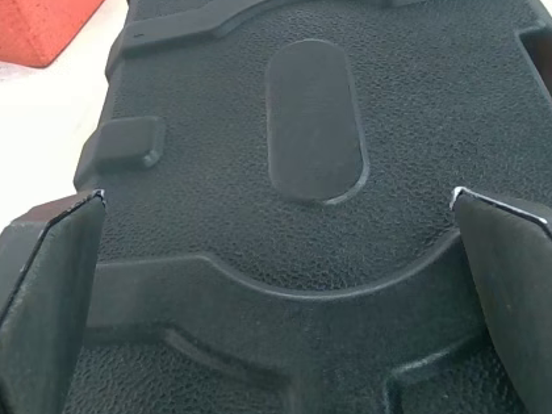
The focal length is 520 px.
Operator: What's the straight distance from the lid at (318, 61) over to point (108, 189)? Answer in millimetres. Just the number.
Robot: 67
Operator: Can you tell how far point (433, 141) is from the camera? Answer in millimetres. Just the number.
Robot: 120
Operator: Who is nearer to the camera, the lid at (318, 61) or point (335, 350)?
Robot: point (335, 350)
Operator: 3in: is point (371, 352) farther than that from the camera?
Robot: Yep
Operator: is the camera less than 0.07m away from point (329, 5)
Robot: Nope
